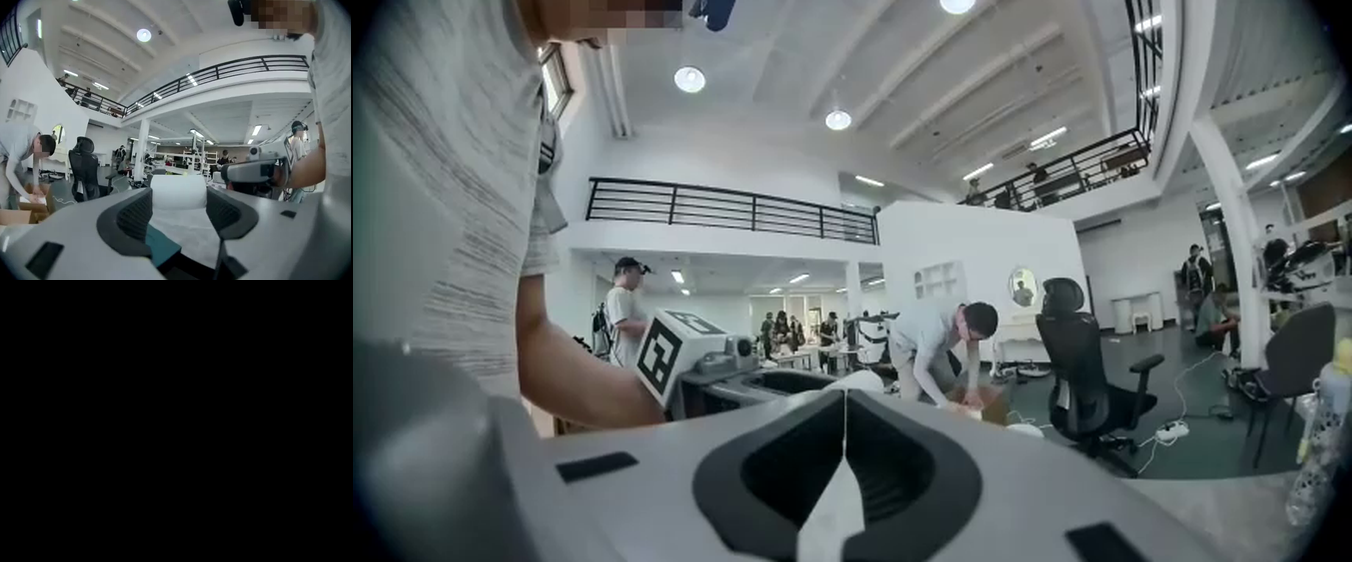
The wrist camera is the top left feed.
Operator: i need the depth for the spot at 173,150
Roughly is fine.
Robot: Approximately 690cm.
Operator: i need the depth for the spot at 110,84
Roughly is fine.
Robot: Approximately 544cm.
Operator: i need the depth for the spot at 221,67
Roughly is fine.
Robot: Approximately 203cm.
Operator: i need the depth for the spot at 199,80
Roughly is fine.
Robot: Approximately 244cm.
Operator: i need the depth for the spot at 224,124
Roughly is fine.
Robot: Approximately 356cm.
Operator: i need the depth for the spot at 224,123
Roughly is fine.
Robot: Approximately 345cm.
